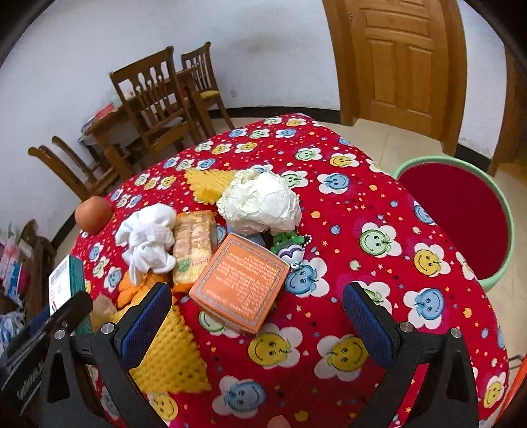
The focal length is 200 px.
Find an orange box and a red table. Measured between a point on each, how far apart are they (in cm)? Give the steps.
Orange box: pixel (238, 280), depth ≈ 11.2 cm
Red table: pixel (346, 204), depth ≈ 18.7 cm
Offset across the image ≈ 11.0 cm
Depth offset = 18.7 - 11.2 = 7.5 cm
Distance = √(offset across the image² + depth offset²) = √(11.0² + 7.5²) = 13.3 cm
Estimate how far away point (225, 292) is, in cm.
10.7
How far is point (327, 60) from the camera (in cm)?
106.4
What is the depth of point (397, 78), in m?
0.958
